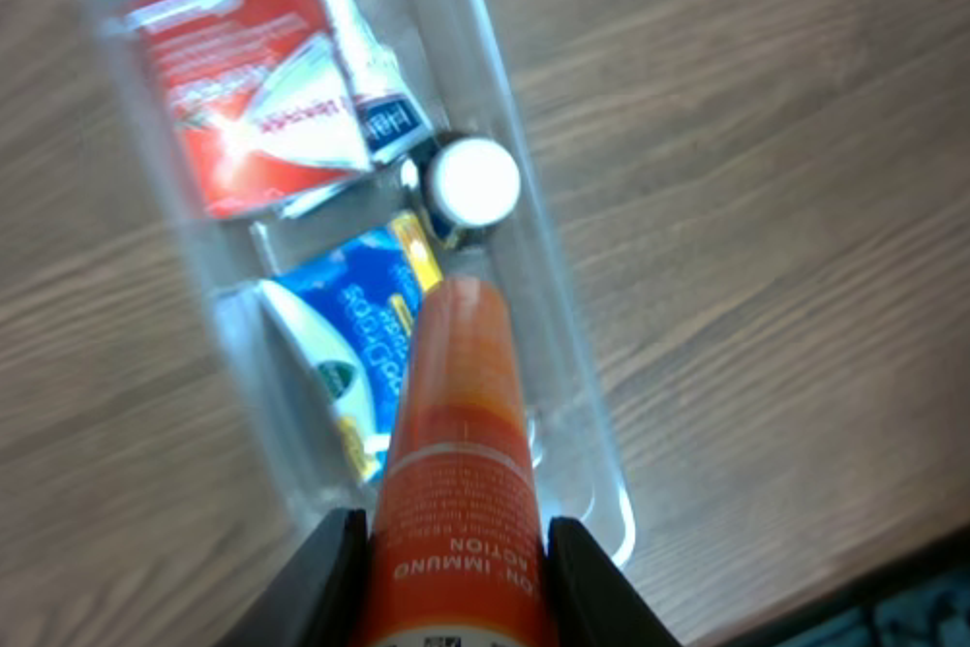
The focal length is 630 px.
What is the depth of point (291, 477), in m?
0.347
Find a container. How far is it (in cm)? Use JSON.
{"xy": [421, 6], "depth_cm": 31.6}
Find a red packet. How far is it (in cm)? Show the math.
Location: (231, 30)
Edges: (173, 117), (336, 60)
Size in pixels = √((336 − 173)² + (117 − 60)²) = 173 px
True size ≈ 6.7 cm
Depth = focal length × true size ÷ size in pixels = 630 × 6.7 ÷ 173 = 24.4 cm
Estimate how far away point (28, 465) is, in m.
0.330
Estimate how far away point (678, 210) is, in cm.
34.7
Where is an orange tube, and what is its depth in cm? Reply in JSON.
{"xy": [455, 611], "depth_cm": 7.1}
